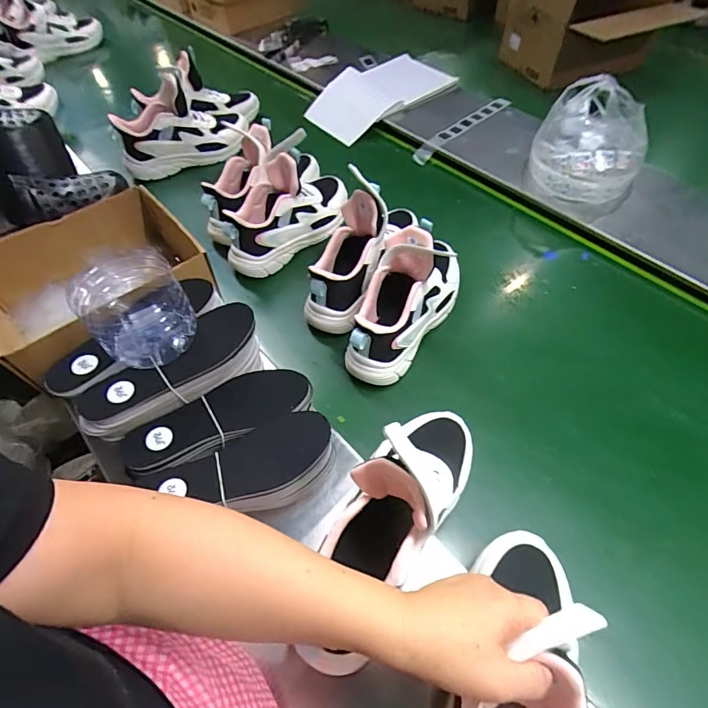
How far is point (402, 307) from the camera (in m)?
0.546
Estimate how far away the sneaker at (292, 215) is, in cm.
72.9
